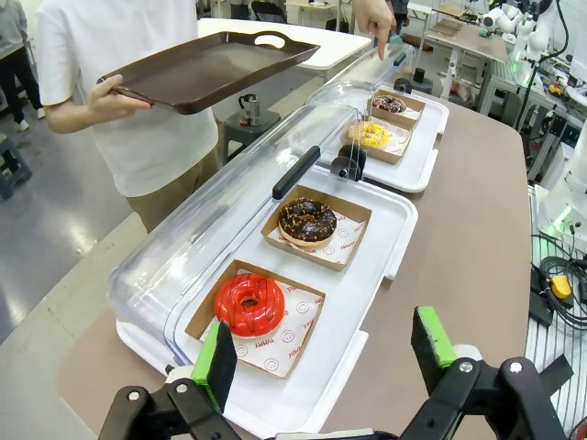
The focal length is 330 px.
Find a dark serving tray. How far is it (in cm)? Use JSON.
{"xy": [193, 75], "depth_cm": 54.1}
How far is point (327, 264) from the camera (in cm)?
48.4
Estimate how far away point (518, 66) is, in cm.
182.2
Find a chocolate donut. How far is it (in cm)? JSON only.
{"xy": [306, 220], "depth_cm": 52.3}
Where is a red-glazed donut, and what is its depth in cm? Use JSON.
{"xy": [249, 302], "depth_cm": 42.6}
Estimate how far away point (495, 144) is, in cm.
78.7
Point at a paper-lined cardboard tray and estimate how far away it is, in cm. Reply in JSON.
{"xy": [335, 254], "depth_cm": 51.3}
